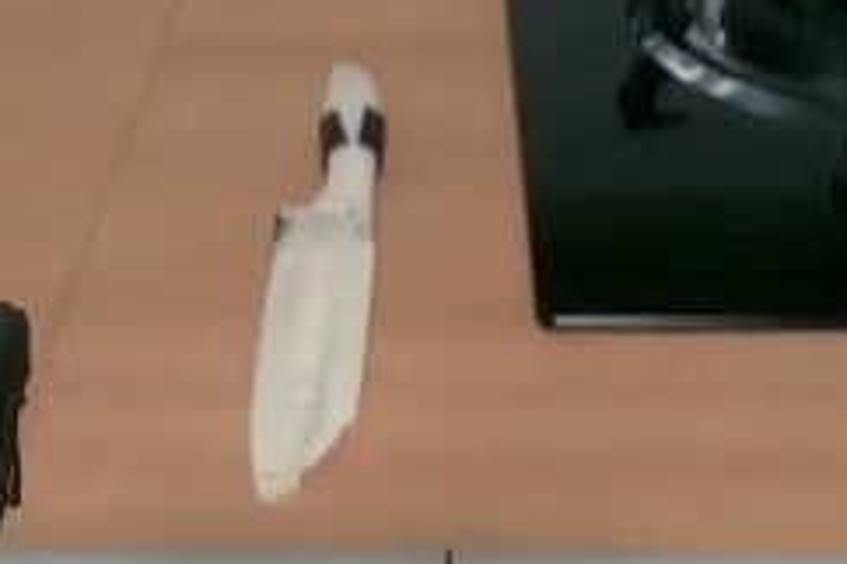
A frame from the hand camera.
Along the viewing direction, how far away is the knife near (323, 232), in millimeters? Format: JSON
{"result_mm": 498}
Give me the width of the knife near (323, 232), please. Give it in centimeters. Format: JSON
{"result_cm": 4.2}
